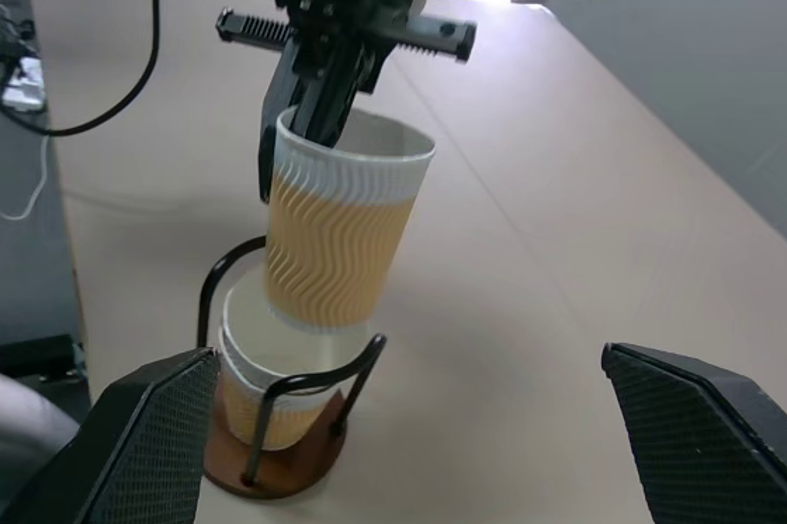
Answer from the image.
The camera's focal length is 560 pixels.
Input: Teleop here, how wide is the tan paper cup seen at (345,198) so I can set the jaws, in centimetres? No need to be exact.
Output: 5
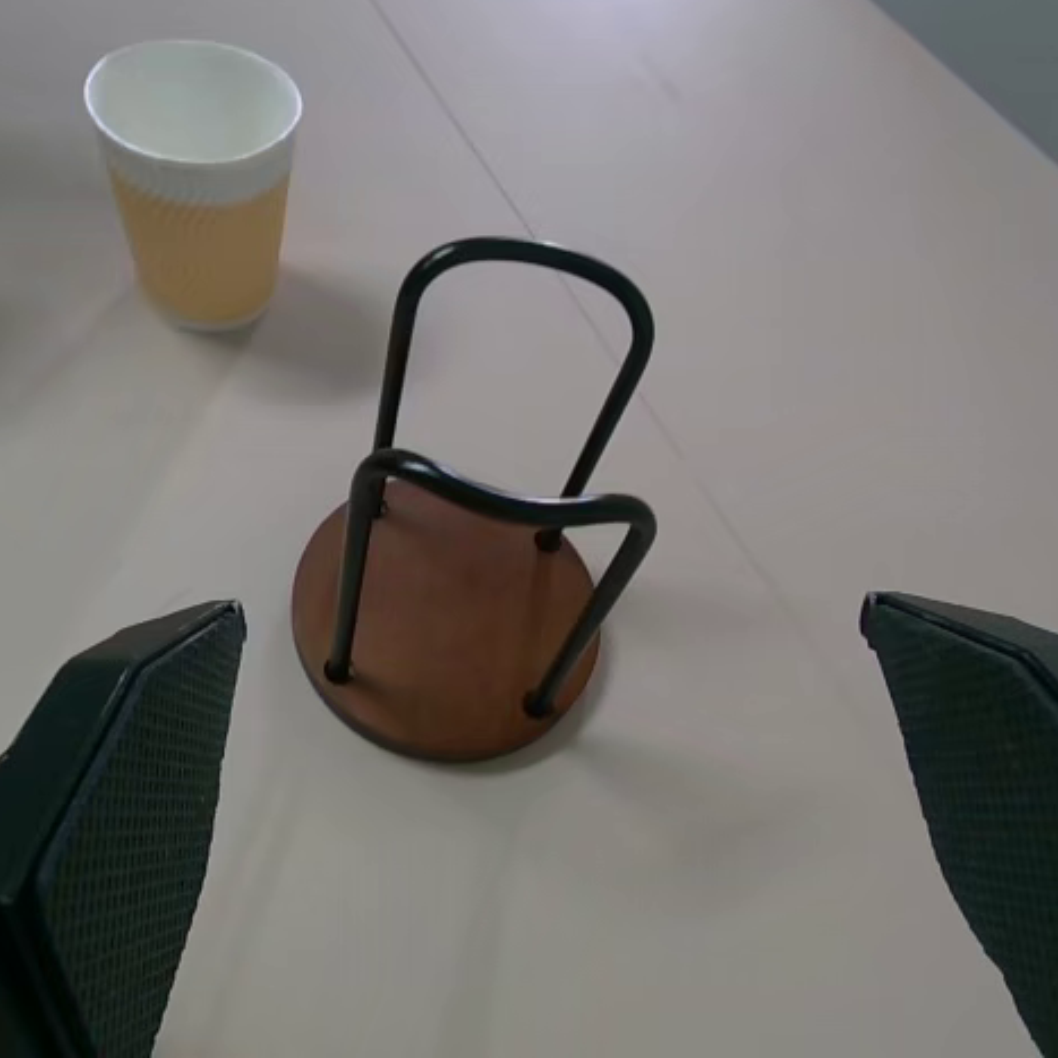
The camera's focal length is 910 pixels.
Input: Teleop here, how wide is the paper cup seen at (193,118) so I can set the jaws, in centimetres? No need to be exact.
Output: 6
